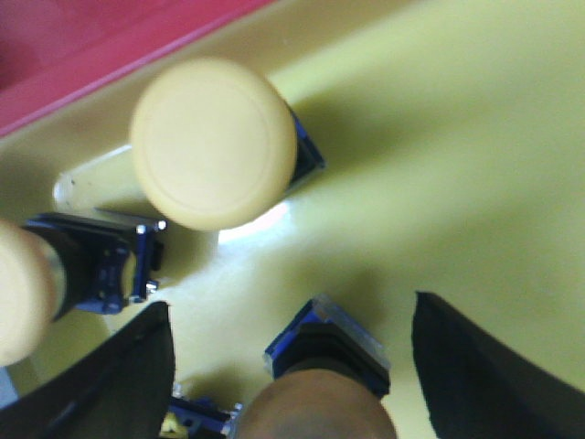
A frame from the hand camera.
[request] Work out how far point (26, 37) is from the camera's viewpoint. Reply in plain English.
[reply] The depth at point (26, 37) is 7.3 inches.
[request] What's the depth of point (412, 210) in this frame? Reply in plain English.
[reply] The range from the camera to point (412, 210) is 6.8 inches.
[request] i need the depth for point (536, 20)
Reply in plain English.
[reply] From the viewpoint of this photo, point (536, 20) is 6.4 inches away.
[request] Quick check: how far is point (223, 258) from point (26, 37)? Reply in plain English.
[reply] Point (223, 258) and point (26, 37) sit about 4.8 inches from each other.
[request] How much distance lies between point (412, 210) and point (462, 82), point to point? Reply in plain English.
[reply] From point (412, 210) to point (462, 82) it is 2.0 inches.
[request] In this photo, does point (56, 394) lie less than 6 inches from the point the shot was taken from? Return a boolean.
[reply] True
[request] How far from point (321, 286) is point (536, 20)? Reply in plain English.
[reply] Measured point to point, point (536, 20) and point (321, 286) are 4.9 inches apart.
